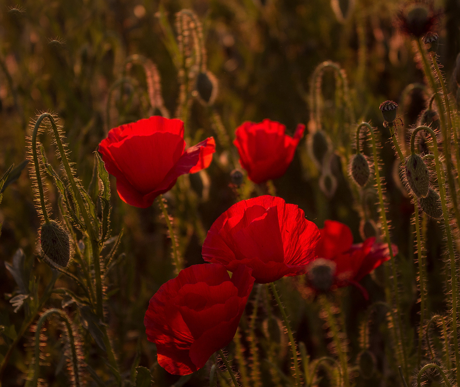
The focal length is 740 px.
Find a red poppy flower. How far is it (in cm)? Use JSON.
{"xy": [262, 239], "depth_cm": 31.2}
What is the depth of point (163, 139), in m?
0.346
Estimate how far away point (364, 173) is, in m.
0.382
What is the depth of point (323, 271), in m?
0.327
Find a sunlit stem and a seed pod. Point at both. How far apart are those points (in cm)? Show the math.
Sunlit stem: pixel (387, 238), depth ≈ 35.0 cm
Seed pod: pixel (54, 244), depth ≈ 33.9 cm
Gap in the image plane ≈ 15.6 cm
Depth gap = 35.0 - 33.9 = 1.1 cm
Distance = √(gap in the image plane² + depth gap²) = √(15.6² + 1.1²) = 15.6 cm
